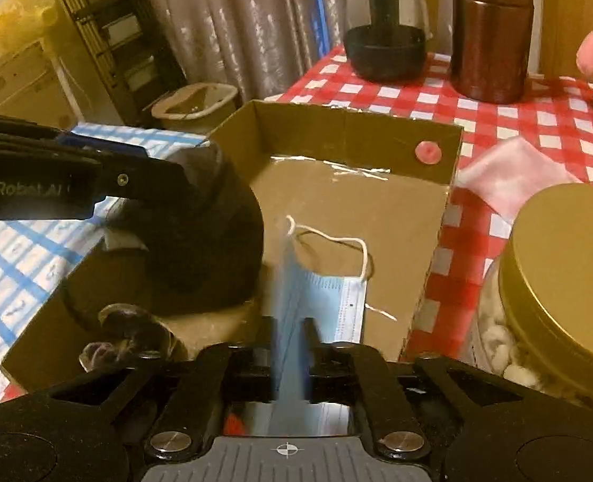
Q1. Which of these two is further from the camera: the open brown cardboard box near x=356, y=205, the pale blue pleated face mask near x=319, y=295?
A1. Of the open brown cardboard box near x=356, y=205 and the pale blue pleated face mask near x=319, y=295, the one sitting further away is the open brown cardboard box.

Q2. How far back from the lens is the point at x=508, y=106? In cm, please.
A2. The depth of the point at x=508, y=106 is 44.5 cm.

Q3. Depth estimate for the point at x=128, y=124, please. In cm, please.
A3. From where the picture was taken, the point at x=128, y=124 is about 185.3 cm away.

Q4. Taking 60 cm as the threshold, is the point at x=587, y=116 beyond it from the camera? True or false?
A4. false

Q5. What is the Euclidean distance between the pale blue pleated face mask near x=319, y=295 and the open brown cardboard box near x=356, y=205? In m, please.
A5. Going straight from the pale blue pleated face mask near x=319, y=295 to the open brown cardboard box near x=356, y=205 covers 0.102 m.

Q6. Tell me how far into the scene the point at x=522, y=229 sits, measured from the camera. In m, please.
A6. In this image, the depth of the point at x=522, y=229 is roughly 0.127 m.

